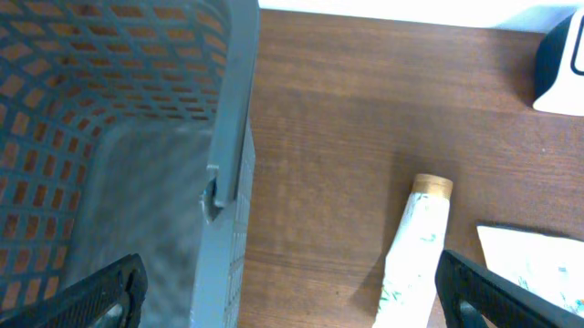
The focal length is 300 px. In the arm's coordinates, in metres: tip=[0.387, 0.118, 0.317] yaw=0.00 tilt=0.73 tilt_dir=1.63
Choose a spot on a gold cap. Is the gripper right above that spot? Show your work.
Gold cap: pixel (432, 185)
Spot straight below the gripper: (304, 253)
Gap right in the image ≈ 0.168 m
Gap up in the image ≈ 0.088 m
Image right, in the arm's axes = (cos(yaw), sin(yaw)) = (cos(0.00), sin(0.00)) = (1.000, 0.000)
Image up, in the arm's axes = (-sin(yaw), cos(yaw)) = (0.000, 1.000)
Move = gap right · image right + gap up · image up = 0.168 · (1.000, 0.000) + 0.088 · (0.000, 1.000) = (0.168, 0.088) m
Target = tip + move = (0.387, 0.118) + (0.168, 0.088) = (0.555, 0.206) m
Distance to move = √(0.168² + 0.088²) = 0.190 m
Lined up (within 0.02 m)? 0.190 ≥ 0.02, so no
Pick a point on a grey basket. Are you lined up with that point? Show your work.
Grey basket: pixel (129, 158)
Spot straight below the gripper: (304, 253)
Gap right in the image ≈ -0.247 m
Gap up in the image ≈ 0.125 m
Image right, in the arm's axes = (cos(yaw), sin(yaw)) = (cos(0.00), sin(0.00)) = (1.000, 0.000)
Image up, in the arm's axes = (-sin(yaw), cos(yaw)) = (0.000, 1.000)
Move = gap right · image right + gap up · image up = -0.247 · (1.000, 0.000) + 0.125 · (0.000, 1.000) = (-0.247, 0.125) m
Target = tip + move = (0.387, 0.118) + (-0.247, 0.125) = (0.140, 0.243) m
Distance to move = √((-0.247)² + 0.125²) = 0.277 m
Lined up (within 0.02 m)? 0.277 ≥ 0.02, so no
